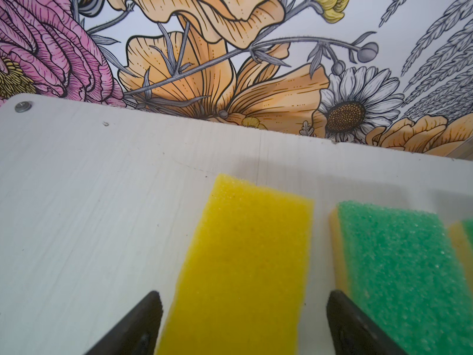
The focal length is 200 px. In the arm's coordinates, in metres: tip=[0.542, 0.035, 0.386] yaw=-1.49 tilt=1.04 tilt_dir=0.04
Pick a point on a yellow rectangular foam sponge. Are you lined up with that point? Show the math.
Yellow rectangular foam sponge: pixel (235, 309)
Spot straight below the gripper: (244, 301)
Error right in the image ~ -0.004 m
Error up in the image ~ -0.003 m
Image right, in the arm's axes = (cos(yaw), sin(yaw)) = (cos(-1.49), sin(-1.49)) = (0.081, -0.997)
Image up, in the arm's axes = (-sin(yaw), cos(yaw)) = (0.997, 0.081)
Move = error right * image right + error up * image up = -0.004 * (0.081, -0.997) + (-0.003) * (0.997, 0.081) = (-0.003, 0.004) m
New position = tip + move = (0.542, 0.035) + (-0.003, 0.004) = (0.539, 0.039) m
Distance to move = sqrt((-0.003)**2 + 0.004**2) = 0.005 m
Lined up (within 0.02 m)? 0.005 < 0.02, so yes
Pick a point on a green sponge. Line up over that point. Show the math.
Green sponge: pixel (398, 272)
Spot straight below the gripper: (244, 301)
Error right in the image ~ 0.086 m
Error up in the image ~ 0.014 m
Image right, in the arm's axes = (cos(yaw), sin(yaw)) = (cos(-1.49), sin(-1.49)) = (0.081, -0.997)
Image up, in the arm's axes = (-sin(yaw), cos(yaw)) = (0.997, 0.081)
Move = error right * image right + error up * image up = 0.086 * (0.081, -0.997) + 0.014 * (0.997, 0.081) = (0.021, -0.085) m
New position = tip + move = (0.542, 0.035) + (0.021, -0.085) = (0.563, -0.050) m
Distance to move = sqrt(0.021**2 + (-0.085)**2) = 0.088 m
Lined up to begin with (within 0.02 m)? 0.088 >= 0.02, so no
